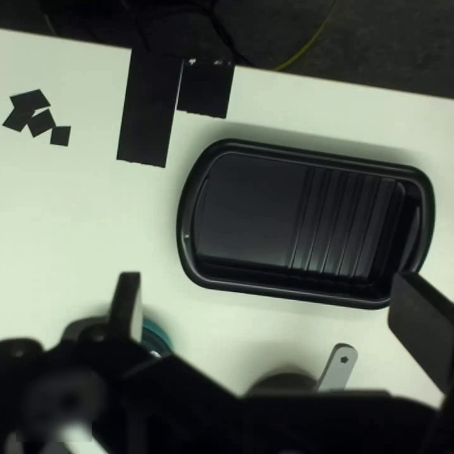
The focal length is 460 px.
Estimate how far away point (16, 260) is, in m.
0.491
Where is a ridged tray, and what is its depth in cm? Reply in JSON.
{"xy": [248, 208], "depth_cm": 48.0}
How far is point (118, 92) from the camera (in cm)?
44.8
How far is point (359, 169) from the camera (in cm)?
45.0
